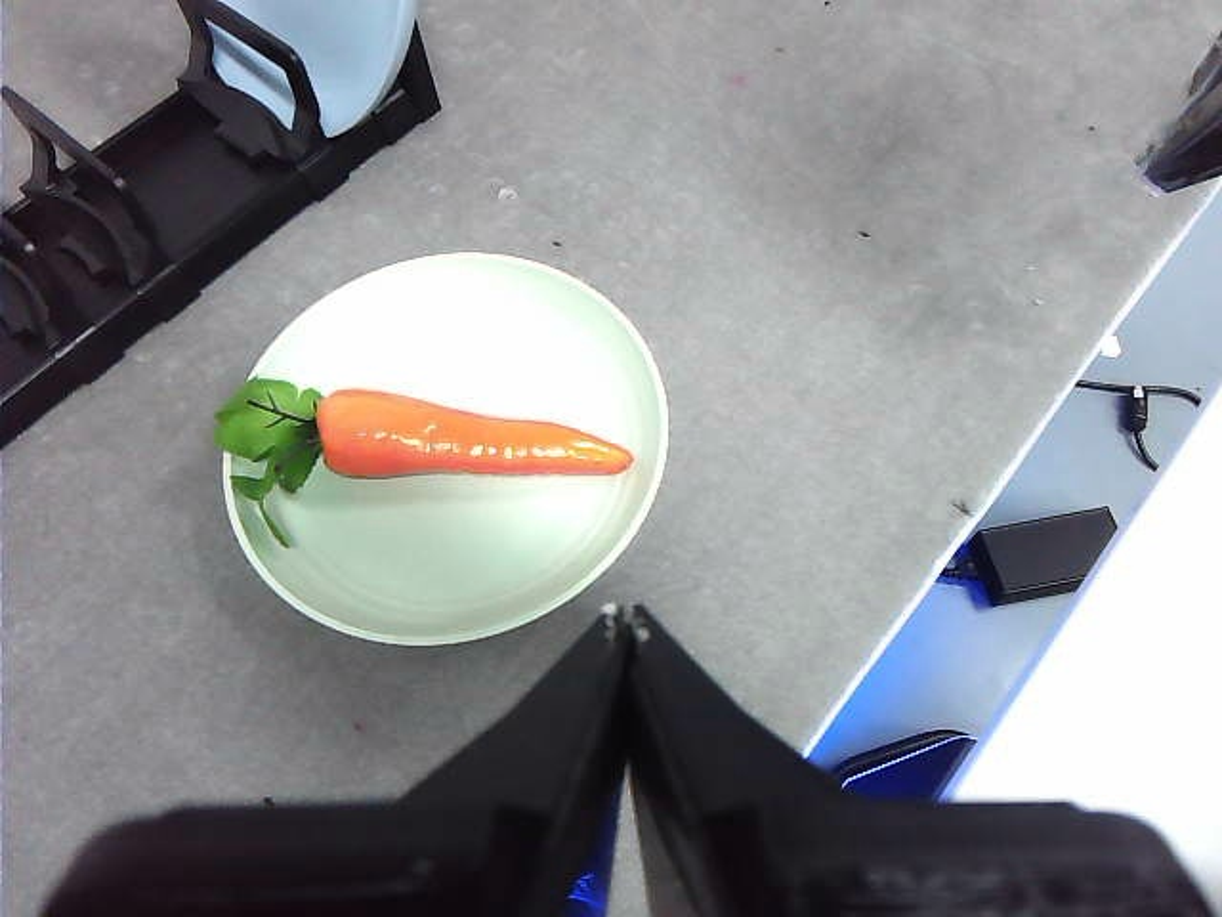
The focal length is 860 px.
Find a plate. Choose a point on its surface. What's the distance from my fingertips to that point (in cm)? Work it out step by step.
Where the fingertips would meet: at (632, 668), depth ≈ 12.3 cm
Plate: at (422, 558), depth ≈ 39.7 cm
Forward = object depth - fingertip depth = 39.7 - 12.3 = 27.4 cm
Right of the fingertips ≈ -9.4 cm
Down from the fingertips ≈ 1.6 cm
Total distance = sqrt(forward^2 + right^2 + down^2) = sqrt(27.4^2 + (-9.4)^2 + 1.6^2) = 29.0 cm
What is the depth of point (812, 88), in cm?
51.9
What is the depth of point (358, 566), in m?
0.40
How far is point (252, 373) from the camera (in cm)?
41.0
